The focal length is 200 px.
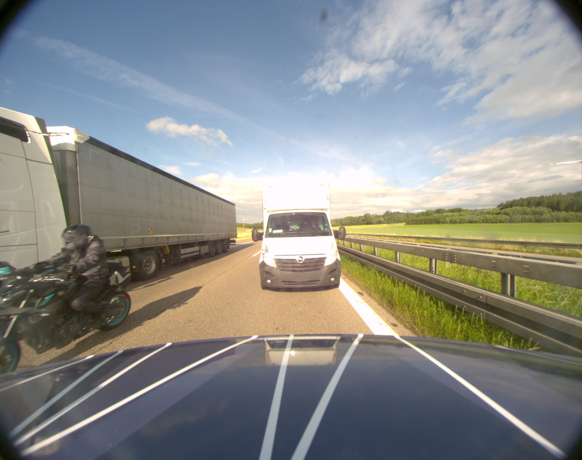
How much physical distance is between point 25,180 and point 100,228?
1.61 metres

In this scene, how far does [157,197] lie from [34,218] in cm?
366

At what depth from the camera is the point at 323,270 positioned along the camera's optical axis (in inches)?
184

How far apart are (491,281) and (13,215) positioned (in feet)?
24.3

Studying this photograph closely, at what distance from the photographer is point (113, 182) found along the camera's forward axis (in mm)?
5598

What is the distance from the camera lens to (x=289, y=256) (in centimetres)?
477

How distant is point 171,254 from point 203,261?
9.46 feet

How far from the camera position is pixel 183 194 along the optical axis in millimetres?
9319

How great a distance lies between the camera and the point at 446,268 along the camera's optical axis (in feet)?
10.3

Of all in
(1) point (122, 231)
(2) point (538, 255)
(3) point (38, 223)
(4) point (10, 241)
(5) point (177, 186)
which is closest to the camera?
(4) point (10, 241)

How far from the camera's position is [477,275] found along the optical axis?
8.47ft

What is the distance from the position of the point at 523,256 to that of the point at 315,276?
51.2 feet

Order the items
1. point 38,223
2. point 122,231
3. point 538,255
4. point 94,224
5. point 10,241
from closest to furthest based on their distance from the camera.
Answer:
1. point 10,241
2. point 38,223
3. point 94,224
4. point 122,231
5. point 538,255

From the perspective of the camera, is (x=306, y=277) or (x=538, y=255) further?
(x=538, y=255)

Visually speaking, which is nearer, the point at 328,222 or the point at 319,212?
the point at 319,212

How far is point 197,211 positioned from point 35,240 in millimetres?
6908

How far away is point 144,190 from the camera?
6804 millimetres

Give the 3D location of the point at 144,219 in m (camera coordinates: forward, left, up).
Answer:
(6.73, 4.85, 0.41)

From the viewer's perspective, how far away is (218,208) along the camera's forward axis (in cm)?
1371

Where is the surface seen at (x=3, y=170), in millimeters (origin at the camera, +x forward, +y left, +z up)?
(3504, 4943, 1061)

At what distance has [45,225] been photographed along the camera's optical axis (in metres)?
4.08

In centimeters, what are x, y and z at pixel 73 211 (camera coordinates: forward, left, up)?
(458, 491, 47)

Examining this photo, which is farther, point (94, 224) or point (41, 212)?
point (94, 224)
